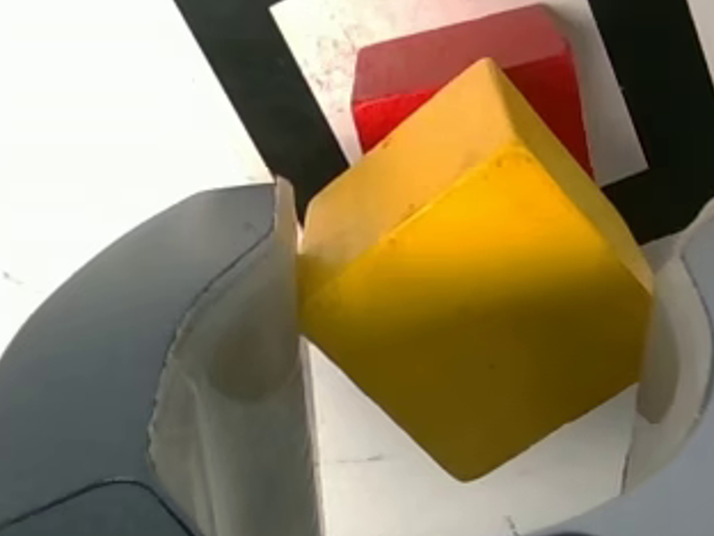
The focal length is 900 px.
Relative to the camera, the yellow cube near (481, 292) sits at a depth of 0.117 metres.
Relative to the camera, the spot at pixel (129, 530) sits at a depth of 0.069 metres.
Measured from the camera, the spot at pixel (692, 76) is 0.196 metres away.
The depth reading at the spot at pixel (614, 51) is 0.194 metres.
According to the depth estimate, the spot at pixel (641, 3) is 0.189 metres from the camera.
